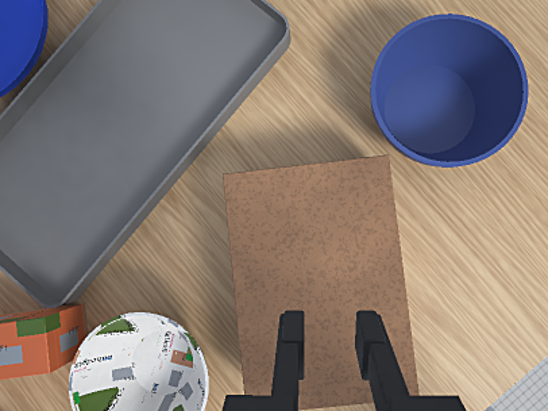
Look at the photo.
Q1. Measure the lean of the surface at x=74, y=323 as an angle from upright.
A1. around 0 degrees

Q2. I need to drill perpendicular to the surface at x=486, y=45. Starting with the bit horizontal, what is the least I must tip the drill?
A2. around 13 degrees

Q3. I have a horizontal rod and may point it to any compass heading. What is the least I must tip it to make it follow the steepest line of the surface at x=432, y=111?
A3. around 0 degrees

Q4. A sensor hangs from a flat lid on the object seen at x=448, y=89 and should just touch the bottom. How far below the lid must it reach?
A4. around 50 millimetres

